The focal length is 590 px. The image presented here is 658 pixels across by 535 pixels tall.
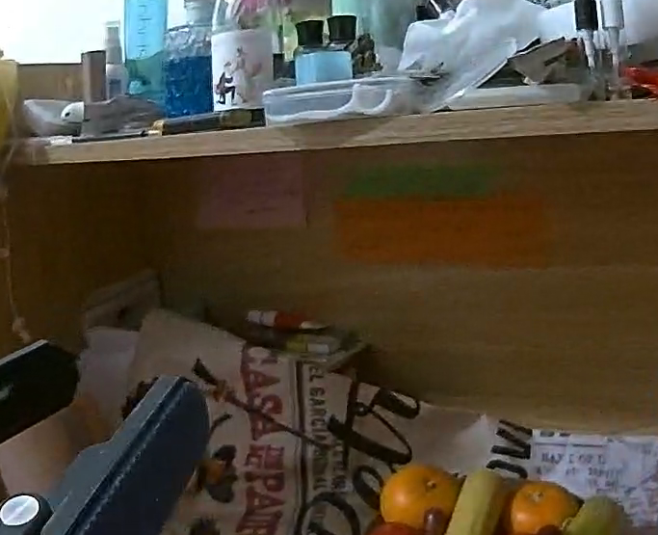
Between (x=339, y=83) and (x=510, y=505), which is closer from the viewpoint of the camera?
(x=339, y=83)

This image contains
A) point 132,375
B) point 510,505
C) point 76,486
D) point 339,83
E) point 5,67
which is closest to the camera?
point 76,486

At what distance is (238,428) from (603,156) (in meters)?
0.41

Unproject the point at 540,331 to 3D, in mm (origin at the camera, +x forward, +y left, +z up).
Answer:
(516, -191, -60)

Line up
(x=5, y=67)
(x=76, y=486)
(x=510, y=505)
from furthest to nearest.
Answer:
(x=5, y=67) > (x=510, y=505) > (x=76, y=486)

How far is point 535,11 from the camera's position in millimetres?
320

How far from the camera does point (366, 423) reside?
0.52 metres

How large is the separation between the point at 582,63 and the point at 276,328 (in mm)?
436

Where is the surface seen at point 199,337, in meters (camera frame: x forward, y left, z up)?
(0.548, 0.122, -0.066)

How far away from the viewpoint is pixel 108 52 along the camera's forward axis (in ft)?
1.59

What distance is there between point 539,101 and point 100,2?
64.2 cm

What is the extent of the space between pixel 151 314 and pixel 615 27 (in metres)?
0.49

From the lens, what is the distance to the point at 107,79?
472 millimetres

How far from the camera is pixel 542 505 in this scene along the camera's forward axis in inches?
15.81

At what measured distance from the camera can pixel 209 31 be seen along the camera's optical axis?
41.4 cm

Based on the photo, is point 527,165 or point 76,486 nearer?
point 76,486

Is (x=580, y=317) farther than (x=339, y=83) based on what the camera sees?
Yes

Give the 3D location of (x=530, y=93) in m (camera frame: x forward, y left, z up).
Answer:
(0.270, -0.097, 0.085)

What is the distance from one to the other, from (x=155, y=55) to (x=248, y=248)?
9.05 inches

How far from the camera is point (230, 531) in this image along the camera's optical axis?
488 millimetres

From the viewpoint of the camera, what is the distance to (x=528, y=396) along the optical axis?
21.19 inches

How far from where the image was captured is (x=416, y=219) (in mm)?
546

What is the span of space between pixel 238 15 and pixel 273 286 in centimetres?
32.4
